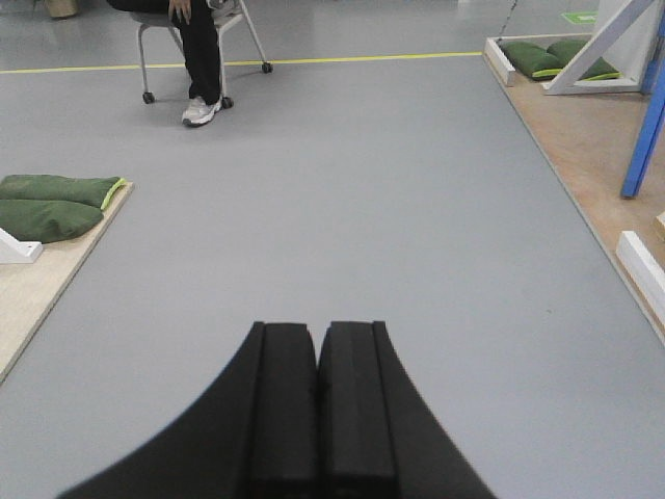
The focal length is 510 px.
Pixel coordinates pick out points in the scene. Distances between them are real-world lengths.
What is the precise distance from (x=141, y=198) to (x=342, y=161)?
77.5cm

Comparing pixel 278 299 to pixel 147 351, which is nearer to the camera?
pixel 147 351

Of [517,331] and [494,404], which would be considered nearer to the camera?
[494,404]

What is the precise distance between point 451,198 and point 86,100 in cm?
206.1

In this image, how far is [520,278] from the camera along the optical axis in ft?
4.700

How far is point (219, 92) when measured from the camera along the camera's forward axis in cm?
246.2

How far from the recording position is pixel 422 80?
2.700m

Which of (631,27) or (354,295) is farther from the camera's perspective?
(631,27)

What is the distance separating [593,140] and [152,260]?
1700 mm

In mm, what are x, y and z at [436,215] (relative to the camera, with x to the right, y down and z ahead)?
(383, -35, 1702)

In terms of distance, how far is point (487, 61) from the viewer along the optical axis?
2.863m

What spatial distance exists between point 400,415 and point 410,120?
7.559ft

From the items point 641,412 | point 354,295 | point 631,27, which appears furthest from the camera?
point 631,27

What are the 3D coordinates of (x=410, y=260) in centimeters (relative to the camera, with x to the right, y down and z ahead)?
(26.7, 10.1, 152.7)

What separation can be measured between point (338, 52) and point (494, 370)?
2.459m

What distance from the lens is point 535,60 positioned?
257.5cm

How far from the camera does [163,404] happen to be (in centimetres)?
116.7

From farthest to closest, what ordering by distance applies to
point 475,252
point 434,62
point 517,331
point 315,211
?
point 434,62 → point 315,211 → point 475,252 → point 517,331

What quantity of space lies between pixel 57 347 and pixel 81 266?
0.337 m

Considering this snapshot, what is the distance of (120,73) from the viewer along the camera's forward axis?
312.1 centimetres

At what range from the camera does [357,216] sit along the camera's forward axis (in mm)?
1725

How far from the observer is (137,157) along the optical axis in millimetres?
2188

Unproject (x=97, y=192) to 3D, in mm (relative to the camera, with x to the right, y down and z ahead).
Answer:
(-797, -120, 1849)
